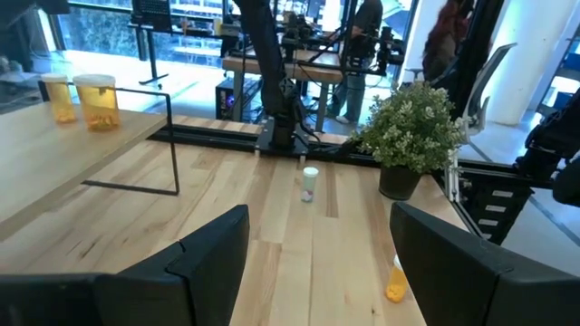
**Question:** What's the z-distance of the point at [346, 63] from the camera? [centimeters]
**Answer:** 218.8 centimeters.

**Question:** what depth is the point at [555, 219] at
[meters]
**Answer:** 2.229 meters.

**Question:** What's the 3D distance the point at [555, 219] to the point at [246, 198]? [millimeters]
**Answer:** 2726 millimeters.

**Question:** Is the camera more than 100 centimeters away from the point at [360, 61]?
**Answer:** Yes.

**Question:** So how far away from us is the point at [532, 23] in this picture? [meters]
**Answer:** 3.369 meters.

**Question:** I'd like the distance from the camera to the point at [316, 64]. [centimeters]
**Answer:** 204.0 centimeters.

